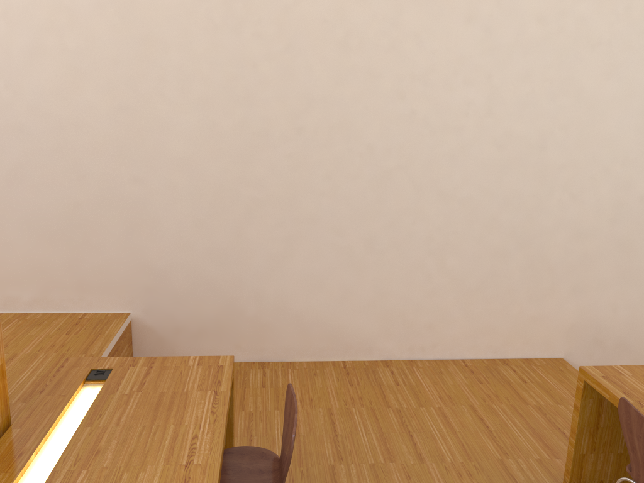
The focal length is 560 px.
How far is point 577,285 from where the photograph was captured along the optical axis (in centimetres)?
410

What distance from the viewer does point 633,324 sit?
13.8 feet

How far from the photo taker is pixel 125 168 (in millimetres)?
3602

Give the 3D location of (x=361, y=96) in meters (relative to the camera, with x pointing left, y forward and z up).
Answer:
(-0.26, 3.65, 0.95)

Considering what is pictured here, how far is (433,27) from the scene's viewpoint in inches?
142

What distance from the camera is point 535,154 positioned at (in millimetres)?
3855

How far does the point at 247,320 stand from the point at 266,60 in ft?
5.74

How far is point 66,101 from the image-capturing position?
11.4 feet

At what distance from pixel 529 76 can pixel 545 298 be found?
1.59 meters

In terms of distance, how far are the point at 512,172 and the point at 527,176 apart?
0.12 m

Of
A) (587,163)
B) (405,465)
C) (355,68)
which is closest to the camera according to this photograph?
(405,465)

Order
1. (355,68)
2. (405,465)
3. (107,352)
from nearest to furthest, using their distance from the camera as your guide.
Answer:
1. (405,465)
2. (107,352)
3. (355,68)

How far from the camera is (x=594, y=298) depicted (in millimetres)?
4140

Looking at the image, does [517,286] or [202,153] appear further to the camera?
[517,286]

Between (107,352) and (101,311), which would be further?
(101,311)

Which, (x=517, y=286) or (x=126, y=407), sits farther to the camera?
(x=517, y=286)

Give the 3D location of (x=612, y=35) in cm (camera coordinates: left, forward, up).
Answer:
(-194, 373, 138)

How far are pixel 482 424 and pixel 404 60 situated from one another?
2310 mm

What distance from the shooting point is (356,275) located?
3916mm

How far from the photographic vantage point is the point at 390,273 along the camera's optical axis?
3940mm

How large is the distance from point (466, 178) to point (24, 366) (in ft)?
9.64

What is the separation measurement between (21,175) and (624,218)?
4.13m

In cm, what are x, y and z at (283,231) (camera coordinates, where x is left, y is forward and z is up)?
(26, 380, 7)
